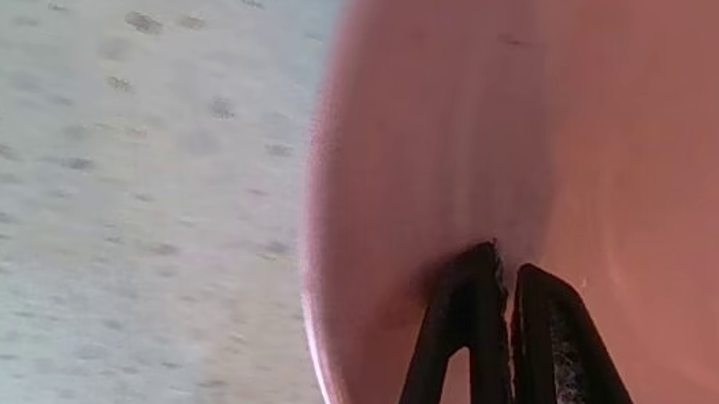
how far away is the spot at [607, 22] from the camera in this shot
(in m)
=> 0.118 m
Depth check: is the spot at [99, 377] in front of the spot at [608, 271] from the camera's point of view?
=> nope
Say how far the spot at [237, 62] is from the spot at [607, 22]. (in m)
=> 0.051 m
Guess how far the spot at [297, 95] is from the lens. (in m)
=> 0.133 m
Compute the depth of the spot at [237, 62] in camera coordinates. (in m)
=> 0.129 m
